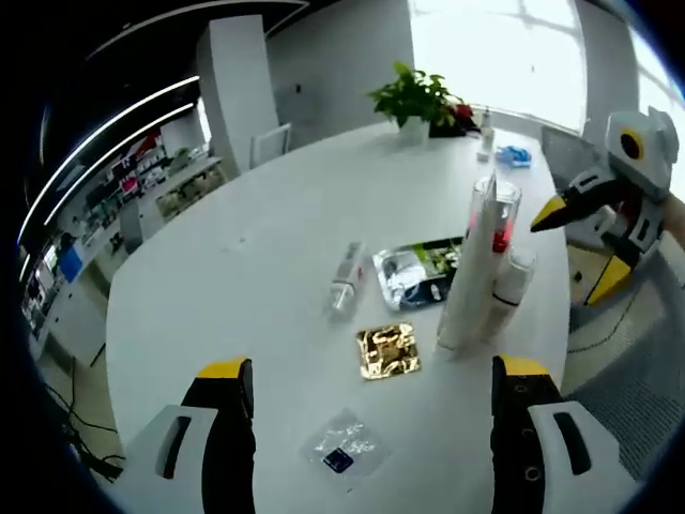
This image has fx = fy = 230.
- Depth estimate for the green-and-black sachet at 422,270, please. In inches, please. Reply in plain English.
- Looking through the camera, the green-and-black sachet at 422,270 is about 12.2 inches away.
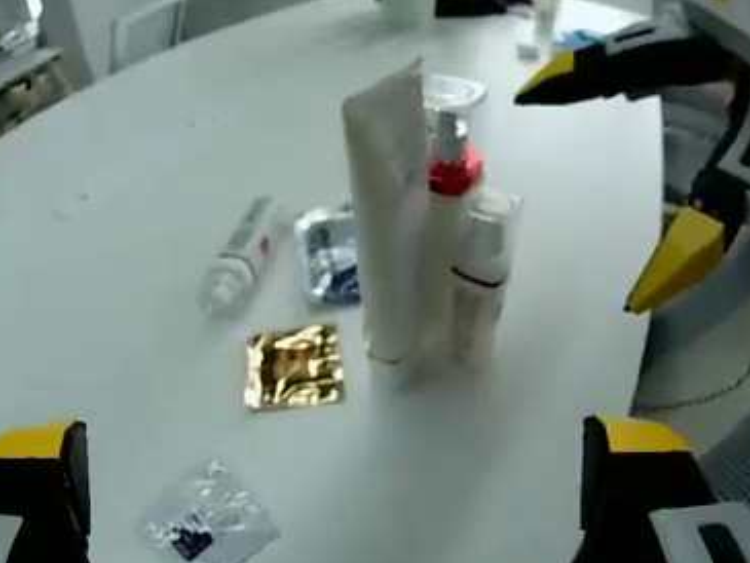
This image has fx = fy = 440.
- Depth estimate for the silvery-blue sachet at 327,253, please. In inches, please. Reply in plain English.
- Looking through the camera, the silvery-blue sachet at 327,253 is about 14.0 inches away.
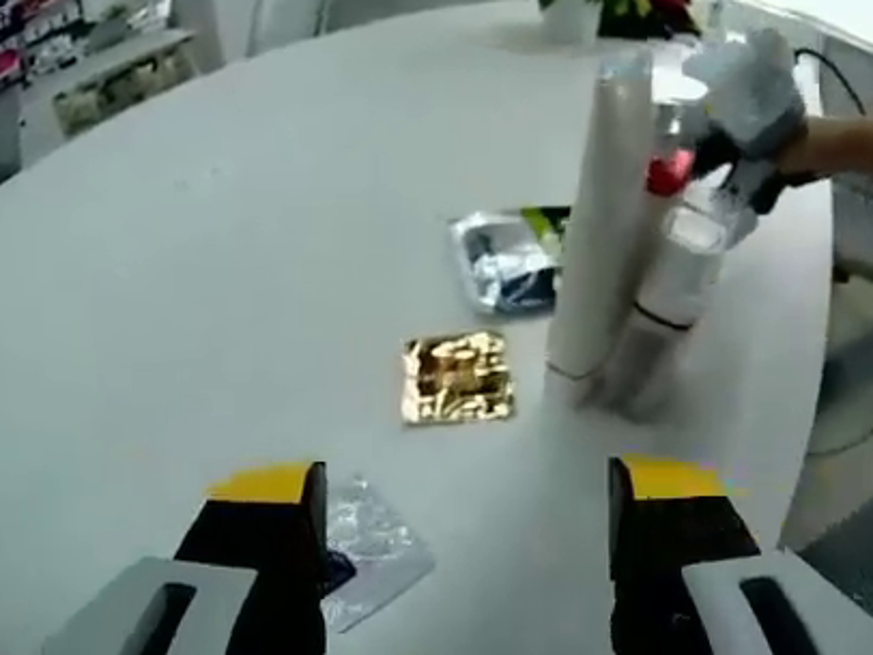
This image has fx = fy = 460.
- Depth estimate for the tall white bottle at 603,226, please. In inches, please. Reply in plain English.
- Looking through the camera, the tall white bottle at 603,226 is about 6.2 inches away.
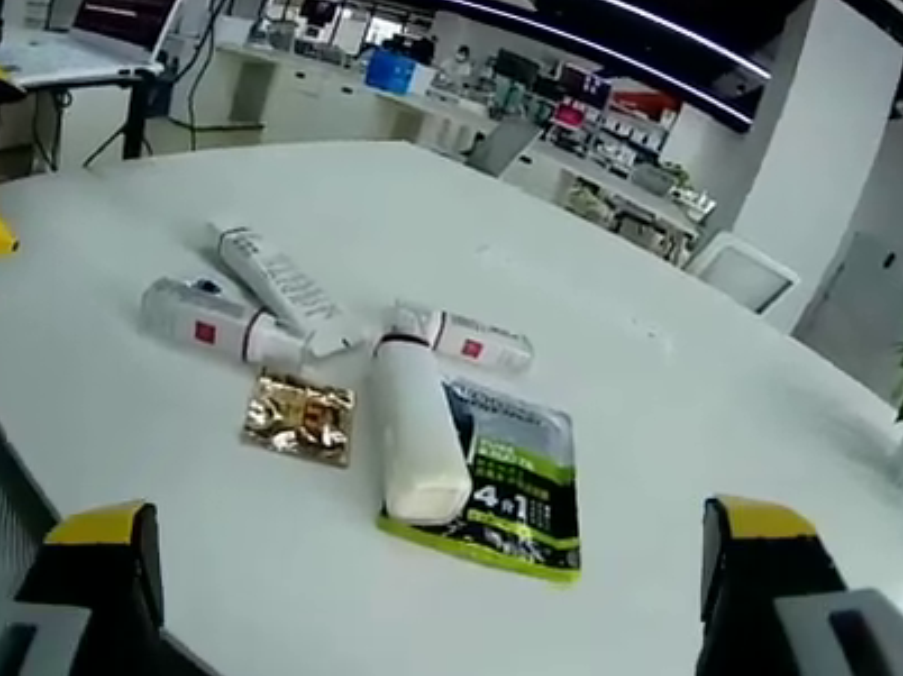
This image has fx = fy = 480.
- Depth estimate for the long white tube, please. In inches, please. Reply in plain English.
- Looking through the camera, the long white tube is about 14.0 inches away.
